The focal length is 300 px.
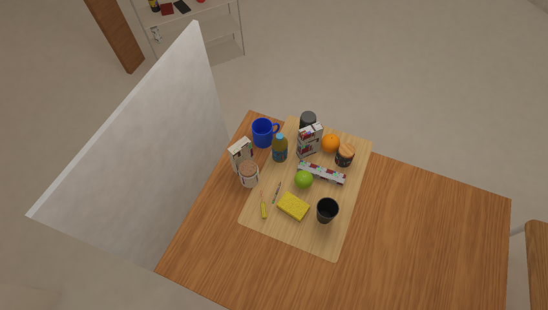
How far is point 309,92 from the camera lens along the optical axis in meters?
2.379

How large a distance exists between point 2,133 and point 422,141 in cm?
303.4

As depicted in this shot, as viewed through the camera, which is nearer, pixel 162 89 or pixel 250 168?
pixel 162 89

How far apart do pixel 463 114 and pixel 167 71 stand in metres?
2.134

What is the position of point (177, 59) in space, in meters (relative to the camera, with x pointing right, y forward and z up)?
(-0.348, 1.096, 0.344)

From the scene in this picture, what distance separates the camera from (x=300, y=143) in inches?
47.94

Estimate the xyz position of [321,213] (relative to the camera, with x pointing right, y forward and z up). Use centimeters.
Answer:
(18.7, 119.4, -23.0)

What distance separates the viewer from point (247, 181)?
1.191 metres

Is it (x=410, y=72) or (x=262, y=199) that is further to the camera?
(x=410, y=72)

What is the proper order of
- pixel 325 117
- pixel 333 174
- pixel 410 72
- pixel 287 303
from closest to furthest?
1. pixel 287 303
2. pixel 333 174
3. pixel 325 117
4. pixel 410 72

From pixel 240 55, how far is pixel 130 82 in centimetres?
92.2

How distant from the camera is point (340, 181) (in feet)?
4.016

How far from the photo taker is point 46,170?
2068mm

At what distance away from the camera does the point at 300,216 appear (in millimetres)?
1163

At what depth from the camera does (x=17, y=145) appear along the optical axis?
217.3 cm

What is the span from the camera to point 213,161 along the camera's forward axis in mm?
1729

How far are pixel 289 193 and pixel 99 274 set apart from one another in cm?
128.9

